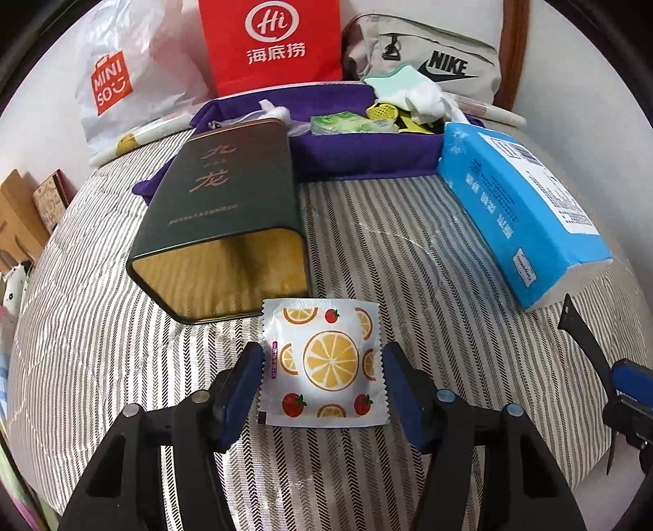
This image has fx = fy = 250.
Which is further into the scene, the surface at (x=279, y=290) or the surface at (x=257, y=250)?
surface at (x=279, y=290)
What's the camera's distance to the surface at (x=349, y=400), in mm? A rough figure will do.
109
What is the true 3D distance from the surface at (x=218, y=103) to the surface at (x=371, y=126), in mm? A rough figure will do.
239
